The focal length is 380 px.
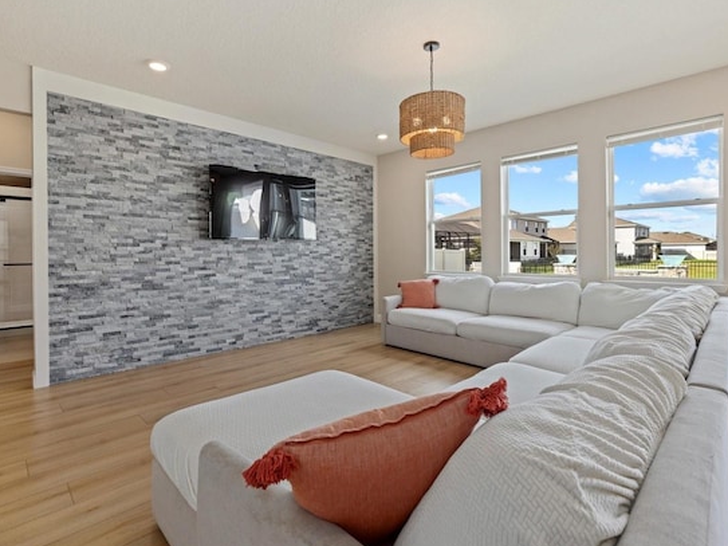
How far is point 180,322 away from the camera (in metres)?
3.96

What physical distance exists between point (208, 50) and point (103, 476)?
2918 millimetres

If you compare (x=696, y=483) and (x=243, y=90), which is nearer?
(x=696, y=483)

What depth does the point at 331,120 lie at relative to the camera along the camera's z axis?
14.5ft

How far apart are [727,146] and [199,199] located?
4938mm

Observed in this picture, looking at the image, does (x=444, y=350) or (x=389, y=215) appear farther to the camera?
(x=389, y=215)

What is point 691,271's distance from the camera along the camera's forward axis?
3.53 meters

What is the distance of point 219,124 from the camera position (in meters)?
4.22

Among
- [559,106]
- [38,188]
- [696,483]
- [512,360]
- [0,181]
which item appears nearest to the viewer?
[696,483]

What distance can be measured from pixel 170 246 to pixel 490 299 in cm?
347

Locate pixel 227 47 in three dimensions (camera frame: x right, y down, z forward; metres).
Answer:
(-1.04, -1.71, 2.86)

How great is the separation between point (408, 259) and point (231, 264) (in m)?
2.60

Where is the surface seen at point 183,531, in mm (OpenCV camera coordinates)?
(-626, 893, 1308)

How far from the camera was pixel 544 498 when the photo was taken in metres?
0.54

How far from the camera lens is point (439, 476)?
2.24 ft

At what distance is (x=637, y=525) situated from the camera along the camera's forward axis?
1.80 feet

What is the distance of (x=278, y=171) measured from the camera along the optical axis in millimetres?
4778

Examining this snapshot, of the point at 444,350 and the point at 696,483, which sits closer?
the point at 696,483

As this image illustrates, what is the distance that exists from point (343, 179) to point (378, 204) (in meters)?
0.80

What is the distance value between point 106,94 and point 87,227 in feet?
4.04

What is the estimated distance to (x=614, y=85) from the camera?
355 cm

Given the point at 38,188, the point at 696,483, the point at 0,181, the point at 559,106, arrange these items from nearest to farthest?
the point at 696,483, the point at 38,188, the point at 559,106, the point at 0,181

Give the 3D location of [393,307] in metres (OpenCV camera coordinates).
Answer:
(0.35, 0.42, 4.62)
